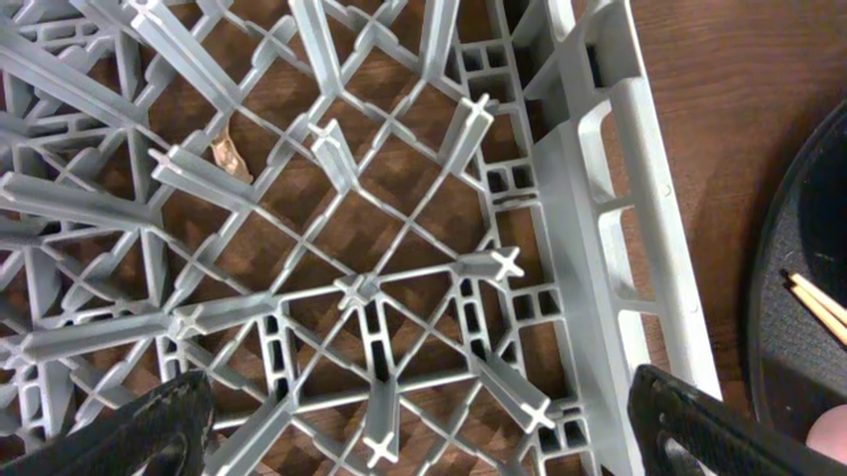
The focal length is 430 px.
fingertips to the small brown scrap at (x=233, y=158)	190 mm
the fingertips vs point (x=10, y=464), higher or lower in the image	higher
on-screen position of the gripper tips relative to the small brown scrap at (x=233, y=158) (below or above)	below
